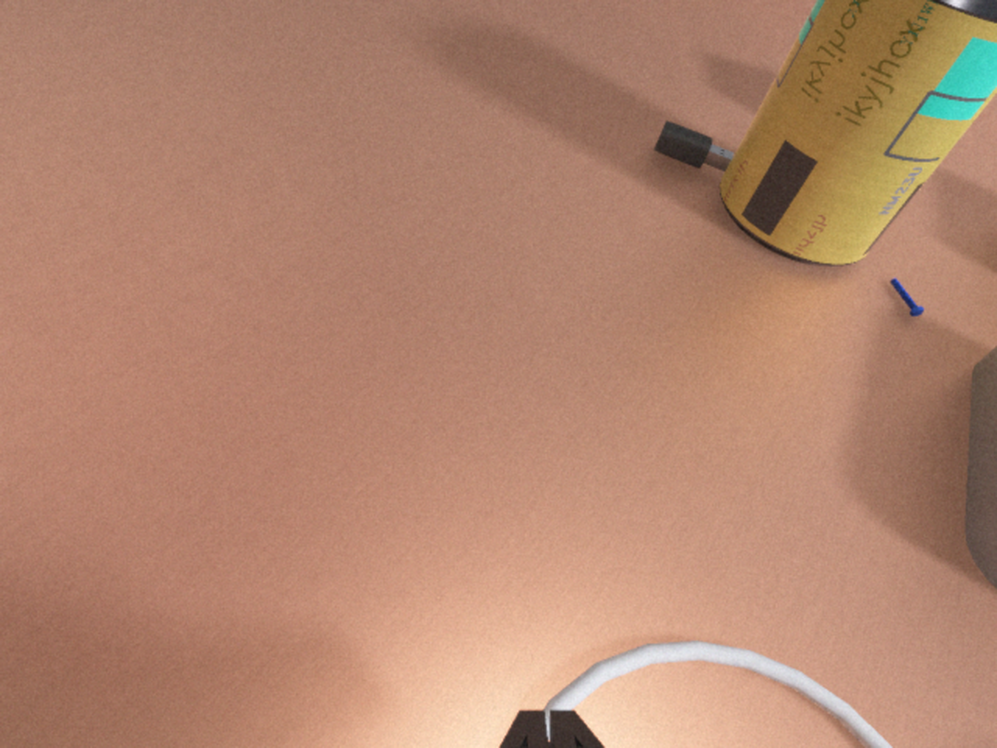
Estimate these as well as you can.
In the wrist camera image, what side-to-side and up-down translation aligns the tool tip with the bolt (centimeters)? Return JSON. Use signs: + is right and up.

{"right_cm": 16.7, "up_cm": 7.5}

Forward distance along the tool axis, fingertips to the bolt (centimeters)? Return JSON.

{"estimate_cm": 17.9}

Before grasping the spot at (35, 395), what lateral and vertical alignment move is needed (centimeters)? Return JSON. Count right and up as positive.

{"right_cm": -12.9, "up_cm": 5.3}

